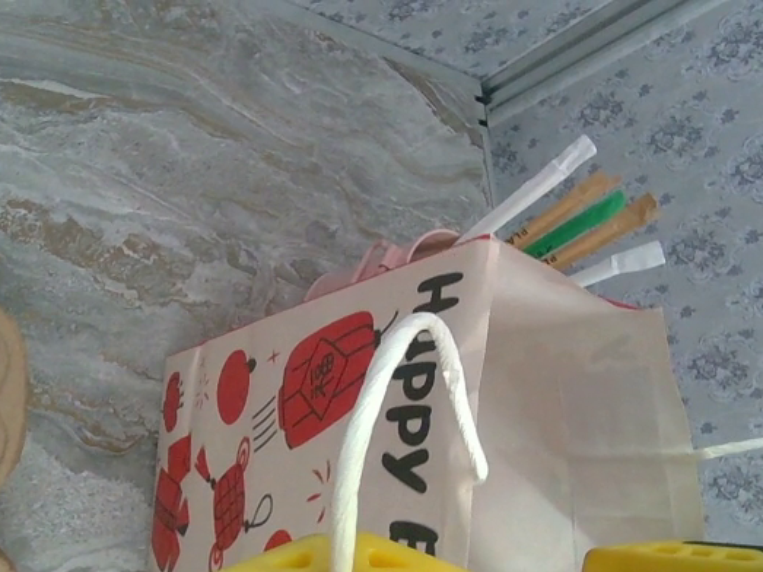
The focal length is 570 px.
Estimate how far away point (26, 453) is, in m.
0.319
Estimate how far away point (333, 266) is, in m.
0.477
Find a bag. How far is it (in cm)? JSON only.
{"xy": [574, 397], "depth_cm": 25.4}
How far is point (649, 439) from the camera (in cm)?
24.1
